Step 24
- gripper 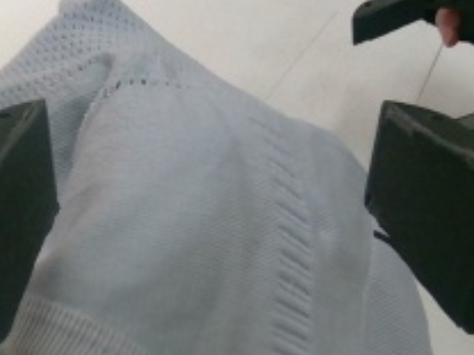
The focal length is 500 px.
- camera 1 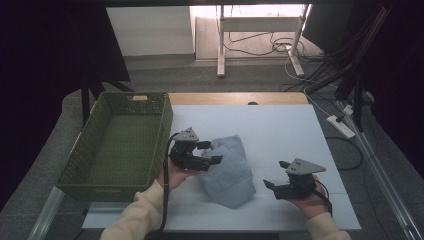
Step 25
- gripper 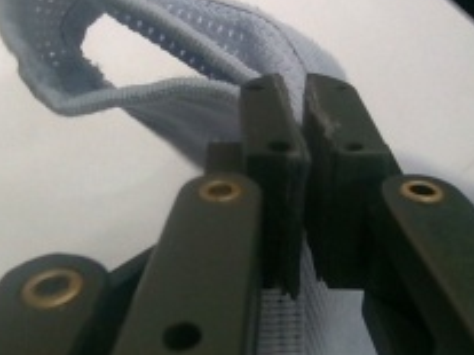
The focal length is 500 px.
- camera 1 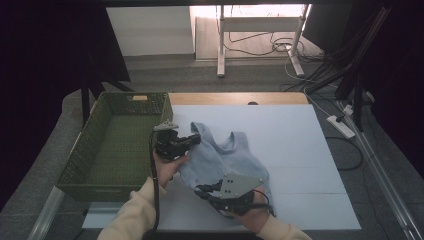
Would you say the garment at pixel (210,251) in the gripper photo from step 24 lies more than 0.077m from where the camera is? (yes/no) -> Yes.
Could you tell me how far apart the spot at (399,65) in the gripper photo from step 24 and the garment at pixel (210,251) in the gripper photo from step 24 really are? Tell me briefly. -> Approximately 0.342m.
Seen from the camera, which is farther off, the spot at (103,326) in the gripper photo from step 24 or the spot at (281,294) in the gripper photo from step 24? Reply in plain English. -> Looks like the spot at (281,294) in the gripper photo from step 24.
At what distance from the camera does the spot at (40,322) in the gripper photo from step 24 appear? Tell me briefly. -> Roughly 0.095m.
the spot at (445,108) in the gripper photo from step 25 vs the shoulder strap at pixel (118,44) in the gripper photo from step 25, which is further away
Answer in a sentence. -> The spot at (445,108) in the gripper photo from step 25 lies farther out.
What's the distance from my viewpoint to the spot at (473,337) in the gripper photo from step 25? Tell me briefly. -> Close to 0.053m.
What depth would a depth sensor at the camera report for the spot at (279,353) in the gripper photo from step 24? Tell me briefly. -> Looks like 0.141m.
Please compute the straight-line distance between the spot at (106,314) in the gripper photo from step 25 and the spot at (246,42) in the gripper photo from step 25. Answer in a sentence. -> I'd say 0.099m.
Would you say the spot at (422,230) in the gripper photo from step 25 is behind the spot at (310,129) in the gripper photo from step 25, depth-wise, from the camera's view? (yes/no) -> No.
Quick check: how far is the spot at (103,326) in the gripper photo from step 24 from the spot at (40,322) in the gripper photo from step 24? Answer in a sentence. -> The distance is about 0.014m.
